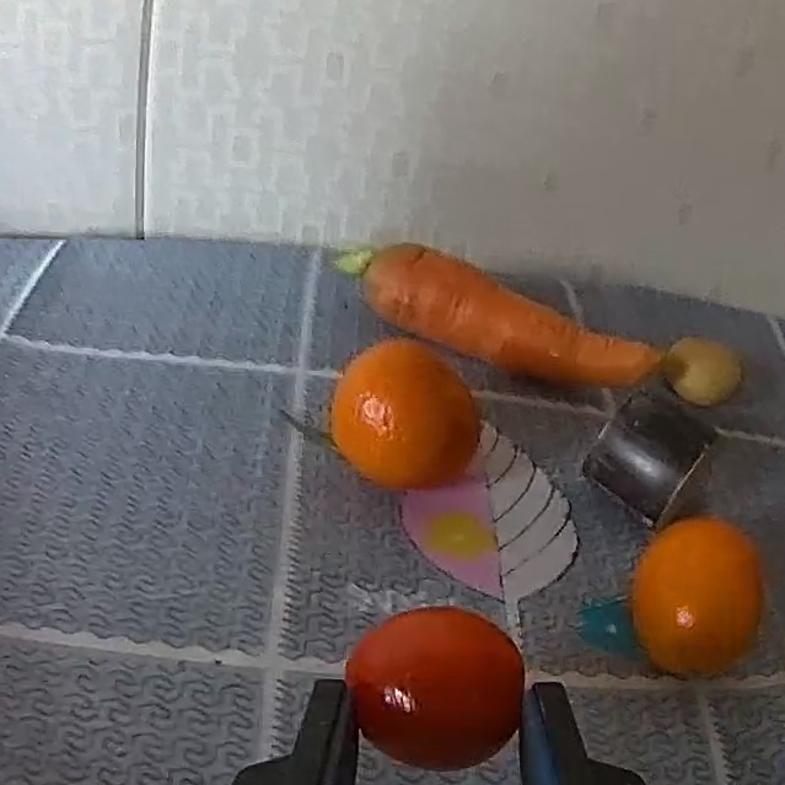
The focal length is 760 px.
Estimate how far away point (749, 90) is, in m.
0.260
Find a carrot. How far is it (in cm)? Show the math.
Location: (430, 292)
Edge pixels: (341, 257), (640, 381)
Size in pixels = √((640 − 341)² + (381 − 257)²) = 324 px
Physical size ≈ 11.3 cm
Depth = focal length × physical size ÷ size in pixels = 760 × 11.3 ÷ 324 = 26.5 cm
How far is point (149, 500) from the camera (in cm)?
18.9
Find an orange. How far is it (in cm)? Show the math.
Location: (697, 581)
Edge pixels: (697, 519), (697, 675)
Size in pixels = 675 − 519 = 156 px
Physical size ≈ 3.8 cm
Depth = focal length × physical size ÷ size in pixels = 760 × 3.8 ÷ 156 = 18.5 cm
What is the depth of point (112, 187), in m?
0.270
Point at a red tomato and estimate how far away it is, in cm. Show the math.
Location: (437, 681)
Edge pixels: (348, 687), (523, 687)
Size in pixels = 523 − 348 = 175 px
Physical size ≈ 2.9 cm
Depth = focal length × physical size ÷ size in pixels = 760 × 2.9 ÷ 175 = 12.6 cm
